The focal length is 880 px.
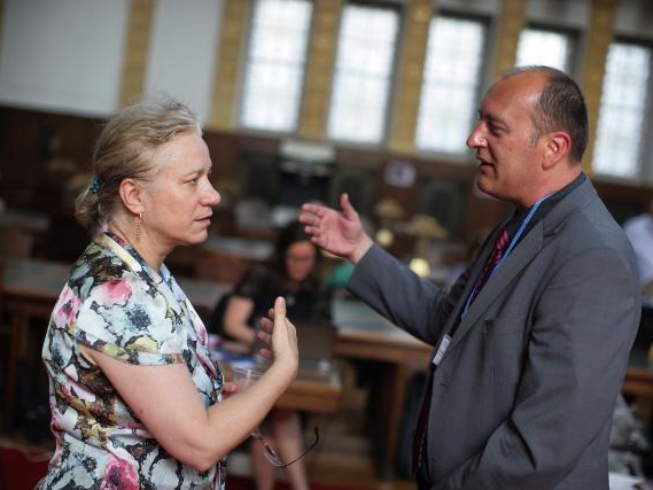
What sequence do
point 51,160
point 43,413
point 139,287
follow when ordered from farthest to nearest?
point 51,160, point 43,413, point 139,287

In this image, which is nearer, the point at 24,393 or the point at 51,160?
the point at 24,393

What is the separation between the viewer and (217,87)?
13.4m

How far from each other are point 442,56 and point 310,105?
7.27 feet

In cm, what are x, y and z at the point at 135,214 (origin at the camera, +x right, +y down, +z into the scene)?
(-37, -6, 171)

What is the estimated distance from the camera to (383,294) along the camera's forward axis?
2350 mm

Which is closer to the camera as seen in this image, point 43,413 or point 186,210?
point 186,210

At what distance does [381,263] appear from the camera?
2.36 metres

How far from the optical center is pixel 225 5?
13292mm

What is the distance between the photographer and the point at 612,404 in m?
1.75

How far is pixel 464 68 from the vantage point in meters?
13.8

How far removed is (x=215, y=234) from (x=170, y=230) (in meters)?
7.36

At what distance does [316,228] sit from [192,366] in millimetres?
757

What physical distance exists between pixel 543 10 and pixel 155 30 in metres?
5.92

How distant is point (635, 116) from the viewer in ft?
46.4

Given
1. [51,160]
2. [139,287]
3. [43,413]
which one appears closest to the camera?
[139,287]

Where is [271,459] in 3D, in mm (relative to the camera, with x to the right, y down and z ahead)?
(-120, 466, 1920)

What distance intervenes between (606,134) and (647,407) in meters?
9.94

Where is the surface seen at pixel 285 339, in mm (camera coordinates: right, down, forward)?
(-79, 180, 1694)

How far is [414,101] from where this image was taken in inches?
531

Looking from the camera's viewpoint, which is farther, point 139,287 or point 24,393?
point 24,393

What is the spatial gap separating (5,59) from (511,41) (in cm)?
761

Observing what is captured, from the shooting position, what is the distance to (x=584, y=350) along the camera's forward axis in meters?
1.68
